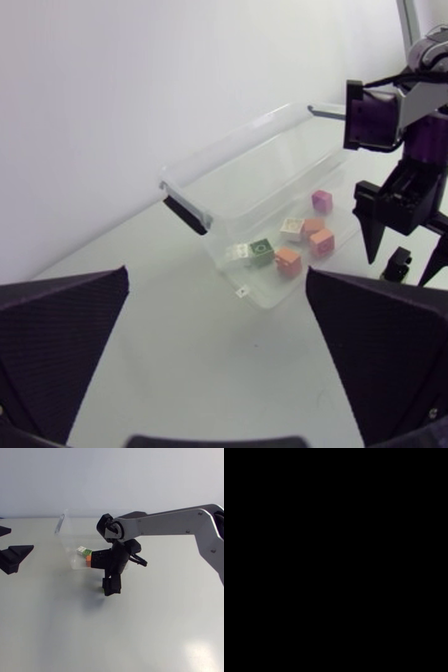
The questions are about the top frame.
Work out how far point <167, 134> is from the camera's viewpoint.
A) 38.0 centimetres
B) 64.0 centimetres
C) 22.6 centimetres
B)
Hey, which is nearer the camera, point <62, 106> or point <223, 382>?
A) point <223, 382>
B) point <62, 106>
A)
Please determine how far apart point <419, 235> and the container near <240, 174> are.
A) 51.5 centimetres
B) 30.0 centimetres
B)
Distance from point <323, 390> to point <10, 174>?
A) 66.8 centimetres
B) 137.4 centimetres
A)
